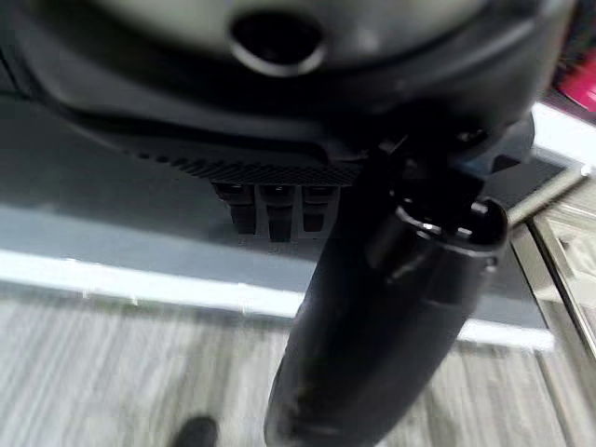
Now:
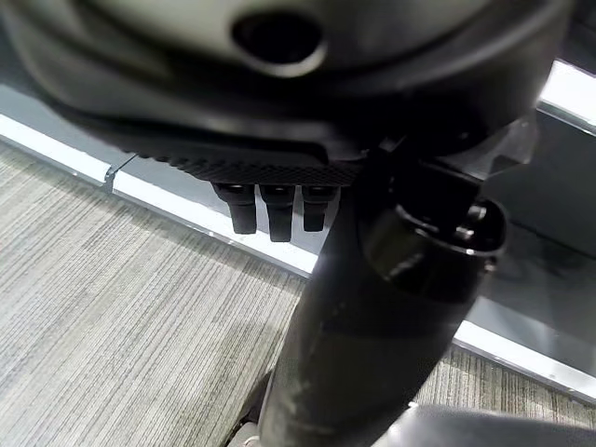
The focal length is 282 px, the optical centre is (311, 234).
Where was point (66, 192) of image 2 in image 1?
out of view
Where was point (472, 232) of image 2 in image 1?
on the gripper
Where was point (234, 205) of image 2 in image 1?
on the gripper
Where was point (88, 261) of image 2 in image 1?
out of view
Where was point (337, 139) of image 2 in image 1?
on the gripper
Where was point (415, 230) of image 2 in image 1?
on the gripper
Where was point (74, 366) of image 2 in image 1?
out of view
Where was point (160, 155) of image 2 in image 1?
on the gripper
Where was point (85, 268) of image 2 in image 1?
out of view
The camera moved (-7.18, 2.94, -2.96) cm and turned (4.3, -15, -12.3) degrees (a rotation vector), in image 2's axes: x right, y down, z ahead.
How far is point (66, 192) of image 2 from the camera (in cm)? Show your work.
Match in image 1: out of view, so can't triangulate
Depth: about 60.8 cm
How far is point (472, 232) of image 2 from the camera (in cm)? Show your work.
Match in image 1: it moves with the camera, so can't triangulate
Depth: about 6.0 cm
